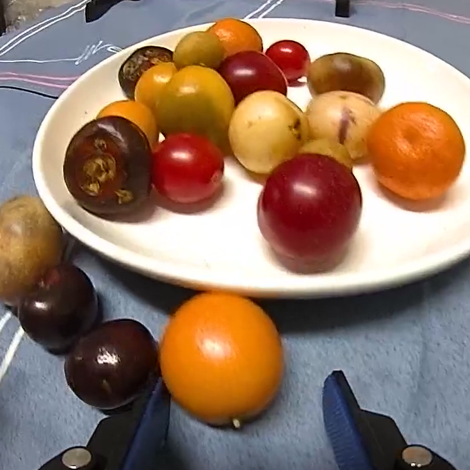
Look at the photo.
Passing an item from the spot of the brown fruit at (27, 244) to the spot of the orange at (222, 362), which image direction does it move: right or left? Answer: Right
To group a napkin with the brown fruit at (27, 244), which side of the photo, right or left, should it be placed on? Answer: Left
